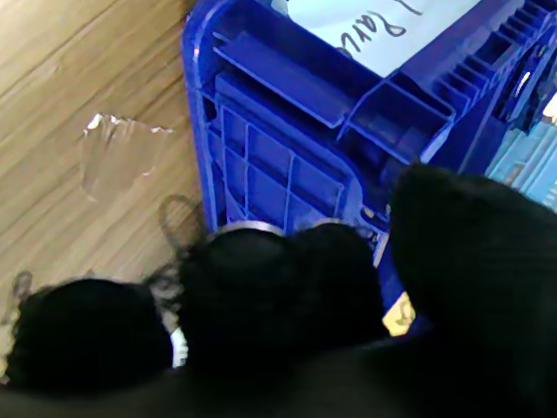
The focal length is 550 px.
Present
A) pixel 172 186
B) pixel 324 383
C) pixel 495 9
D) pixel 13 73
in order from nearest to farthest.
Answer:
pixel 324 383 < pixel 13 73 < pixel 495 9 < pixel 172 186

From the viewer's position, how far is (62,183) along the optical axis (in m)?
0.291

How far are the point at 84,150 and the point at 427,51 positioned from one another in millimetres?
180

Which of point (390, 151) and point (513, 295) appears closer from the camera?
point (513, 295)

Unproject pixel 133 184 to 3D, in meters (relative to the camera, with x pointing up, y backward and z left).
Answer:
(0.014, -0.339, 0.086)

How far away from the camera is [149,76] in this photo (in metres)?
0.297

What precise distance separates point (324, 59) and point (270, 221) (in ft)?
0.333

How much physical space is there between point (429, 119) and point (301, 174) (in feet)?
0.221

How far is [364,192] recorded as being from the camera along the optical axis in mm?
253

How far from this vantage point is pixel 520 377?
62mm

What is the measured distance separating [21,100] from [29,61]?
0.018 m

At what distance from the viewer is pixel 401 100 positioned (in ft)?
0.812

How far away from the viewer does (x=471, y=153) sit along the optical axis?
0.440 m

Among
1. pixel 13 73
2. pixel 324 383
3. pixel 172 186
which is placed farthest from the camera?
pixel 172 186

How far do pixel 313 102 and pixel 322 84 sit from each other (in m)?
0.014

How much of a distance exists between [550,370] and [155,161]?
1.007ft

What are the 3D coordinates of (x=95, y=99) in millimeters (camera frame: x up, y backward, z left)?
(52, -276, 87)

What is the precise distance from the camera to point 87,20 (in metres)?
0.249

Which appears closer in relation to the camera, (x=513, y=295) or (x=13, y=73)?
(x=513, y=295)

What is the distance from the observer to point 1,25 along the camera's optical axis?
8.61 inches

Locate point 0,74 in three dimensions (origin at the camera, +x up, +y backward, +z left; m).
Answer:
(0.052, -0.230, 0.108)

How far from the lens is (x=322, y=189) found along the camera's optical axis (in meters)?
0.269

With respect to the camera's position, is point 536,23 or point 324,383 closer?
point 324,383
